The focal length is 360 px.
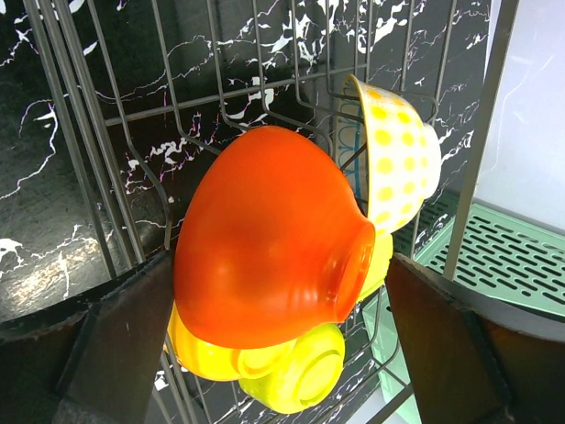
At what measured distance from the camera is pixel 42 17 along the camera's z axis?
173 millimetres

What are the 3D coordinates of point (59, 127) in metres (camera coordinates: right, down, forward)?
(-0.121, -0.046, 0.194)

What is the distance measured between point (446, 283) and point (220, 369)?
0.623ft

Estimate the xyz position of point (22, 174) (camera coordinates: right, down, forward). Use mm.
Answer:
(-140, -20, 191)

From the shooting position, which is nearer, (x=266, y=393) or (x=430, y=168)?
(x=430, y=168)

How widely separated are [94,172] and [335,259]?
15.7 centimetres

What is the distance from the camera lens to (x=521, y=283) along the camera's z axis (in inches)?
17.61

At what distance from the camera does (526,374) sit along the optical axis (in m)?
0.062

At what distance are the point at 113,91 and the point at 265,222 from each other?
132 millimetres

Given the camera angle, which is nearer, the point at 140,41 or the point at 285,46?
the point at 140,41

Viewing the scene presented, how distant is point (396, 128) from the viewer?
0.210 metres

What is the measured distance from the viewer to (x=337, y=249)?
14.2 centimetres

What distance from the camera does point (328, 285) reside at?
0.140 meters

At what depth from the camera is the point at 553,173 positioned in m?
0.449

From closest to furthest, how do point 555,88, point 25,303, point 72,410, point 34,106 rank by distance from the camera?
point 72,410, point 34,106, point 25,303, point 555,88

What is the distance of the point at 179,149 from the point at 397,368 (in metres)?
0.451

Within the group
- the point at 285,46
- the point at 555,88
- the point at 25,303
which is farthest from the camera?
the point at 555,88

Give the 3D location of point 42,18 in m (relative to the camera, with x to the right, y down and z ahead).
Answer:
(-0.116, -0.093, 0.173)

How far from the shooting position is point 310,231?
0.141 metres

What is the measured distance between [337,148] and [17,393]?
0.923 feet

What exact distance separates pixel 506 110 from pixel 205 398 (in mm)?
489

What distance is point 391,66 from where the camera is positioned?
13.23 inches

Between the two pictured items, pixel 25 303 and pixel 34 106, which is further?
pixel 25 303
